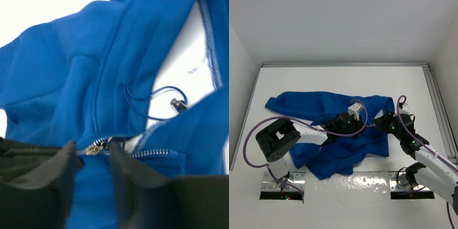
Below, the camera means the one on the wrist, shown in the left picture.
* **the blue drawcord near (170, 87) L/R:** right
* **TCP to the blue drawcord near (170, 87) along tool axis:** 8.8 centimeters
